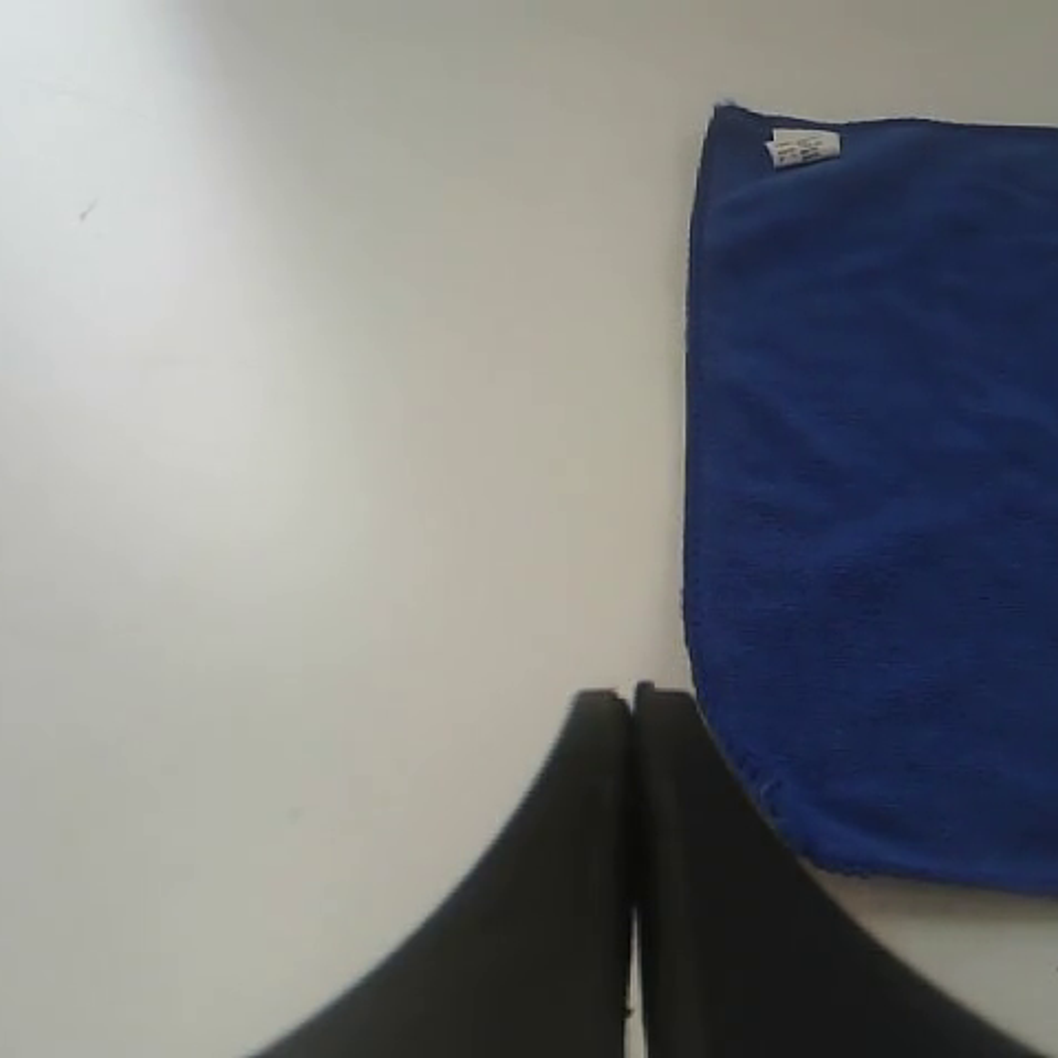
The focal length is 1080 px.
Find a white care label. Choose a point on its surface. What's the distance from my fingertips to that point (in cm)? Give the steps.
Where the fingertips would meet: at (631, 769), depth ≈ 12.0 cm
White care label: at (792, 144), depth ≈ 44.4 cm
Ahead = object depth − fingertip depth = 44.4 − 12.0 = 32.4 cm
Right of the fingertips ≈ 7.0 cm
Down from the fingertips ≈ -16.9 cm
Distance = √(ahead² + right² + down²) = √(32.4² + 7.0² + (-16.9)²) = 37.2 cm
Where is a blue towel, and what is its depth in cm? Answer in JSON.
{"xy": [1003, 563], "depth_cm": 33.7}
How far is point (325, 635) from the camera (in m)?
0.330
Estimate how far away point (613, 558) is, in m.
0.345
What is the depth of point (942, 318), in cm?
39.5
